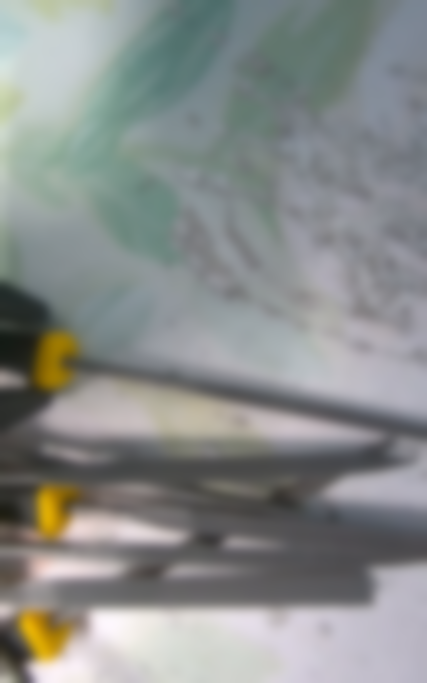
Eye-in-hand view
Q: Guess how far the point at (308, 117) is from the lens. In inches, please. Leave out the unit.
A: 3.0
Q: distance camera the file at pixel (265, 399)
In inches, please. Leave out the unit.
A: 3.0
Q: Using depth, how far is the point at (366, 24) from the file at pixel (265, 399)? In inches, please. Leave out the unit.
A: 3.7
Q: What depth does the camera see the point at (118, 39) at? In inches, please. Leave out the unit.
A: 3.5
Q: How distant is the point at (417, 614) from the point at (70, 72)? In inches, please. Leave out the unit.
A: 6.9
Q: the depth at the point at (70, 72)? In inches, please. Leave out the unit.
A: 3.6
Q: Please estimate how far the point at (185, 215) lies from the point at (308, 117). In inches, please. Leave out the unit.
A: 1.5
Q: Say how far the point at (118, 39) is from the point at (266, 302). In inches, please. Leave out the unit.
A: 3.4
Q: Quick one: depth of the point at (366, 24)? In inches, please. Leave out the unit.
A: 2.9
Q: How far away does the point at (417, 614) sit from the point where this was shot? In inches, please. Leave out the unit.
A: 2.7
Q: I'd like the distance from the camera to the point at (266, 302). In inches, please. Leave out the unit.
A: 3.1
